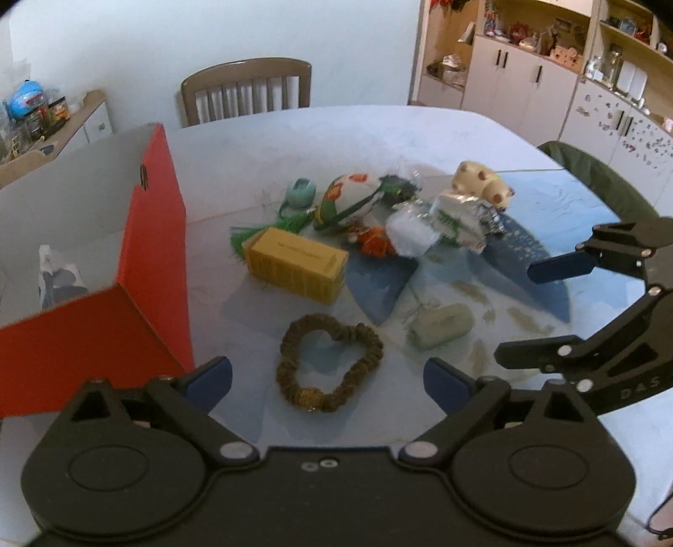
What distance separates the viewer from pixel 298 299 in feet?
0.804

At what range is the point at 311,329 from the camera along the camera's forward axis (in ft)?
0.702

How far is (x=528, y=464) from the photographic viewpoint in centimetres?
4.7

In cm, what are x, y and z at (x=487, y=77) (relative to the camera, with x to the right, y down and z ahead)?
(121.3, -163.7, 180.8)

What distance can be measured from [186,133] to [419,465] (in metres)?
0.568

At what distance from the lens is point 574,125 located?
133.7 centimetres

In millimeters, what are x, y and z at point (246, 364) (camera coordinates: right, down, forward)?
(-58, 52, 208)

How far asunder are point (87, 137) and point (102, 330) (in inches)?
34.06

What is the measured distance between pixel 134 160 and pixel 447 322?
1.025 ft

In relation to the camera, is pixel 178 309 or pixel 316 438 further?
pixel 178 309

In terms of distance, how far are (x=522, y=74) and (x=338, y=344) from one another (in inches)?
95.35

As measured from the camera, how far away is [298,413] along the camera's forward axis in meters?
0.187

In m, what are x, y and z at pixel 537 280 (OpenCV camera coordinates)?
(0.161, -0.007, 0.208)

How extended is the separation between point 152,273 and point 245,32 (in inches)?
44.04

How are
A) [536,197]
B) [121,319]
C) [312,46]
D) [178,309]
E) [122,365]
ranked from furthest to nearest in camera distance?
[312,46], [536,197], [178,309], [122,365], [121,319]

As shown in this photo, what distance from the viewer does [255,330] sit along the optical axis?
0.741 ft

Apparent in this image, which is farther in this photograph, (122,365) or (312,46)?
(312,46)

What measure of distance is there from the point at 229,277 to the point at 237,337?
0.199 ft

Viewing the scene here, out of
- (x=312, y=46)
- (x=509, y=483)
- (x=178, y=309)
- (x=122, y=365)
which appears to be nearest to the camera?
(x=509, y=483)

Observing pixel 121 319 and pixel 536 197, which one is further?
pixel 536 197

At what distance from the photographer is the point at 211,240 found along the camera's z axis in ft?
0.936

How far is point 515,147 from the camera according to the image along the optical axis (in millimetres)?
504

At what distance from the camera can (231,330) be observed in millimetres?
224
